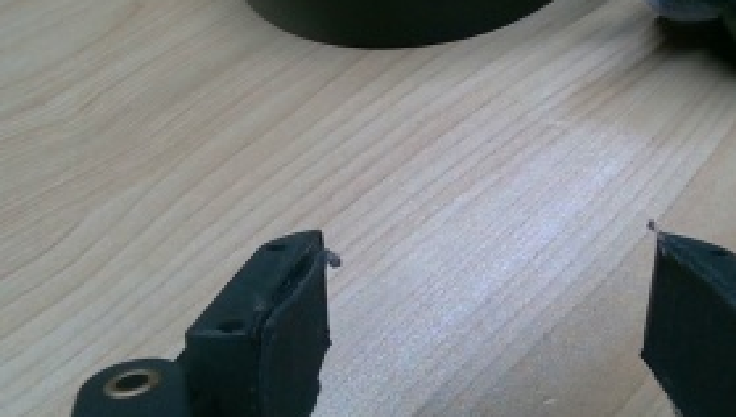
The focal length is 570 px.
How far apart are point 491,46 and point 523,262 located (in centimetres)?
8.7

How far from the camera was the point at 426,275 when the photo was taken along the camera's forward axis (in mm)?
142

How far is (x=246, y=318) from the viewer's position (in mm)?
73

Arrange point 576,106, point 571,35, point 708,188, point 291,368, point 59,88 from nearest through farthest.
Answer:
point 291,368
point 708,188
point 576,106
point 571,35
point 59,88

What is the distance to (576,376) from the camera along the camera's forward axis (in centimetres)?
11.9

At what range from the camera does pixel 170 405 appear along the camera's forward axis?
2.50 inches

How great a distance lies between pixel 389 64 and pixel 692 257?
0.134 m

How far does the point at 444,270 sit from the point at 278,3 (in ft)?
0.395

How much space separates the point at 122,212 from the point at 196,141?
0.031 m

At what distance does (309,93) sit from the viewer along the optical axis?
7.61 inches

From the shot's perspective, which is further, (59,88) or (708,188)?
(59,88)

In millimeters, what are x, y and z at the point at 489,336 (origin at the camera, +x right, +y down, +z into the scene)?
(28, 30, 129)

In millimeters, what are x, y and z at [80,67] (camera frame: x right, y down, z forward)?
(-104, -51, 223)

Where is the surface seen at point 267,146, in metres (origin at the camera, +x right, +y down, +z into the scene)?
(-0.030, -0.019, 0.181)

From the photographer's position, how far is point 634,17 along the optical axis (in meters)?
0.191

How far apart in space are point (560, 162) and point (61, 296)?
13.9 centimetres

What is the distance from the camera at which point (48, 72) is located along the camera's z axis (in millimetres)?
224

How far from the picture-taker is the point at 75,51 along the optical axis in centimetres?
23.0

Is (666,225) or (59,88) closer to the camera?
(666,225)

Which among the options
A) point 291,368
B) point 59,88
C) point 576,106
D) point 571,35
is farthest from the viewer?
point 59,88

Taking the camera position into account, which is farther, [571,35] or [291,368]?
[571,35]

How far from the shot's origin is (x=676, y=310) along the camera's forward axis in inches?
3.24
